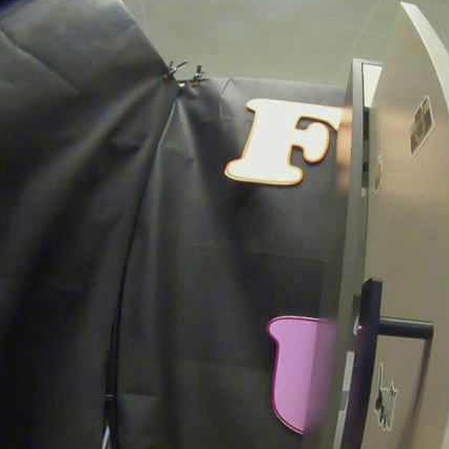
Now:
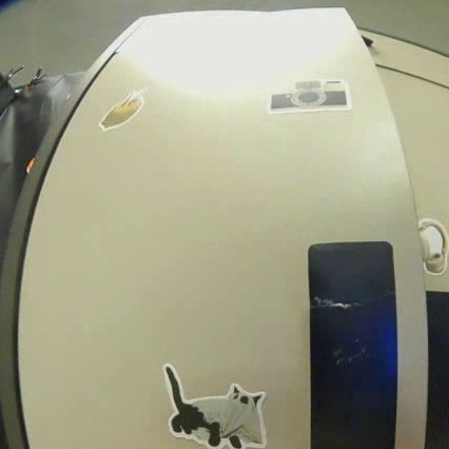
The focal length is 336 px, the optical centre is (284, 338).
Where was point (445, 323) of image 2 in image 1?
out of view
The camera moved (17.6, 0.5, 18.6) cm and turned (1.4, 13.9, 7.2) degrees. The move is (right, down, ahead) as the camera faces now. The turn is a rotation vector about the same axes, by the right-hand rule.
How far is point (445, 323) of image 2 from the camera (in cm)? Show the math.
Match in image 1: out of view, so can't triangulate
Depth: about 20.9 cm
